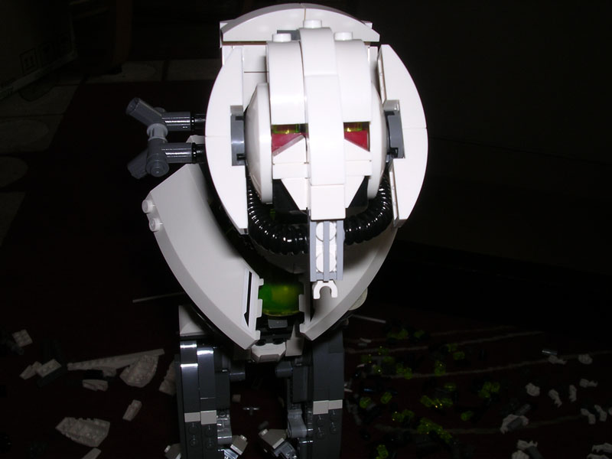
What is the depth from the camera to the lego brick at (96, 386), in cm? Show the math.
Edge pixels: (82, 384), (108, 386)
True size parallel to the image plane ≈ 2.4 cm
Apparent size = √((108 − 82)² + (386 − 384)²) = 26 px
Focal length ≈ 670 px
Depth = focal length × true size / apparent size = 670 × 2.4 / 26 = 61.8 cm
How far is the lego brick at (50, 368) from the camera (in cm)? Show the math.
Edge pixels: (37, 374), (59, 362)
True size parallel to the image plane ≈ 2.4 cm
Apparent size = √((59 − 37)² + (374 − 362)²) = 25 px
Depth = focal length × true size / apparent size = 670 × 2.4 / 25 = 64.3 cm
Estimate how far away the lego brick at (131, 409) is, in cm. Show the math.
Edge pixels: (138, 400), (126, 421)
True size parallel to the image plane ≈ 2.1 cm
Apparent size = √((138 − 126)² + (421 − 400)²) = 24 px
Depth = focal length × true size / apparent size = 670 × 2.1 / 24 = 58.6 cm
